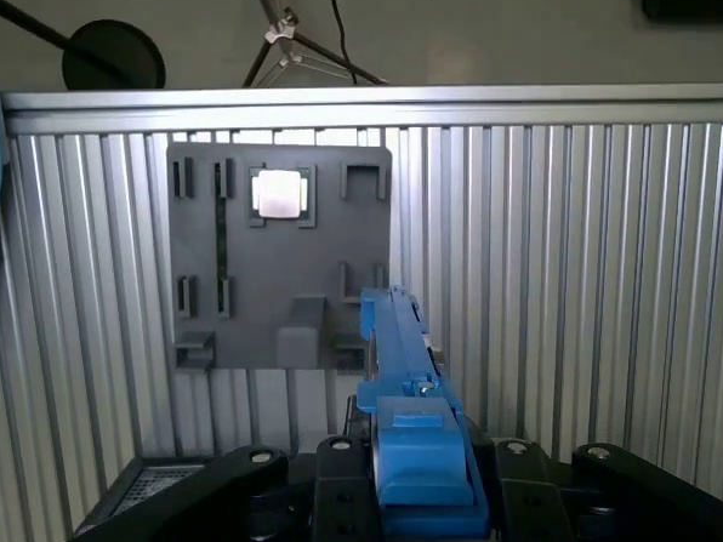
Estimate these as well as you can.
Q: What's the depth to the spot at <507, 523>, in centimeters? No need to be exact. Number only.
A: 9
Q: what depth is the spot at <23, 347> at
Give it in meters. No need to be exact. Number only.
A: 0.46
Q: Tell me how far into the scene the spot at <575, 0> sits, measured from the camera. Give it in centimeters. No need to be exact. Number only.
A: 123
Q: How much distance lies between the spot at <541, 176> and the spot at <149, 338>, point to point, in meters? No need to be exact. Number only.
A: 0.42
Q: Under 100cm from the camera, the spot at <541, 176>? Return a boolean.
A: True
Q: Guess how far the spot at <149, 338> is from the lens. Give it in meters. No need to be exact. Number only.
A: 0.47
